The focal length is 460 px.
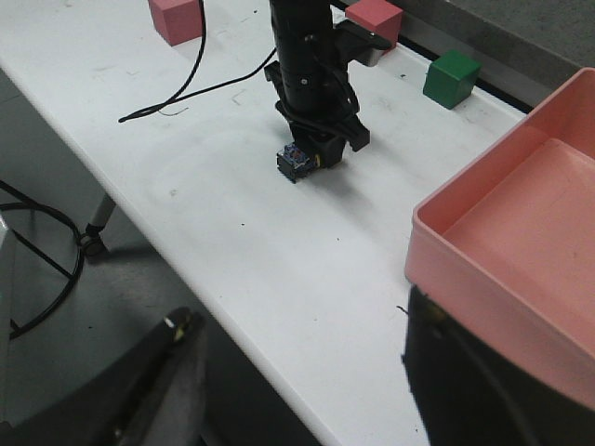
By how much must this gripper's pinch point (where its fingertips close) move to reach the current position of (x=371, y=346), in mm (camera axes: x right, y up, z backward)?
(68, -92, -310)

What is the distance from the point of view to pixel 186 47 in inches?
27.61

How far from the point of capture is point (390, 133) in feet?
1.961

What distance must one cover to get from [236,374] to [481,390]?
1.145 meters

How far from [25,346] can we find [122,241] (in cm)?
36.5

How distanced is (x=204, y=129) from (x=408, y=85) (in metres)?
0.294

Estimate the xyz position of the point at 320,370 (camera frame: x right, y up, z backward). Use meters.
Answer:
(0.023, -0.142, -0.411)

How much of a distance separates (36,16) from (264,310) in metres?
0.641

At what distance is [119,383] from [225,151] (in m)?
0.508

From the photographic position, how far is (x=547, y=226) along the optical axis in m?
0.501

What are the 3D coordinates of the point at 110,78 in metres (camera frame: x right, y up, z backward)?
(-0.261, 0.189, -0.653)

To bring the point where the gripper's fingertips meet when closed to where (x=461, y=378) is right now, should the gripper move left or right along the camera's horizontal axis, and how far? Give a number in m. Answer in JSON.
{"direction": "right", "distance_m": 0.026}

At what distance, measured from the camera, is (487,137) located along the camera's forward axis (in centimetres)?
59.1

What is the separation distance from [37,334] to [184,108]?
2.964 ft

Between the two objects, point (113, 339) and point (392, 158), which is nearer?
point (392, 158)

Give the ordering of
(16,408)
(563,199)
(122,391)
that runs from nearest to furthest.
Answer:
(122,391) → (563,199) → (16,408)

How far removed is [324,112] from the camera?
1.540 feet

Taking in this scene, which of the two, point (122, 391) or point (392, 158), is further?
point (392, 158)

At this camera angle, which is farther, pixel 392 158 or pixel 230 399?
pixel 230 399

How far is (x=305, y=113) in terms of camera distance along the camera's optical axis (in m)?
0.480

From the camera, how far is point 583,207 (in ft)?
1.698

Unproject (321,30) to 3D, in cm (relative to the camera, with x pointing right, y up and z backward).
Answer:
(2.3, 16.0, -40.4)

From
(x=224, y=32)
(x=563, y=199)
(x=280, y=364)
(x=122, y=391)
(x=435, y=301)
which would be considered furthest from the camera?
(x=224, y=32)

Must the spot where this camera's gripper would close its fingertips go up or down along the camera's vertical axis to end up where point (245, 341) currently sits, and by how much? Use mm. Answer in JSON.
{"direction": "down", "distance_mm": 89}

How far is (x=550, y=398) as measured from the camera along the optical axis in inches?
2.79

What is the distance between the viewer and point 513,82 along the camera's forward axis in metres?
0.608

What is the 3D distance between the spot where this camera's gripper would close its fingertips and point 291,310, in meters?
0.336
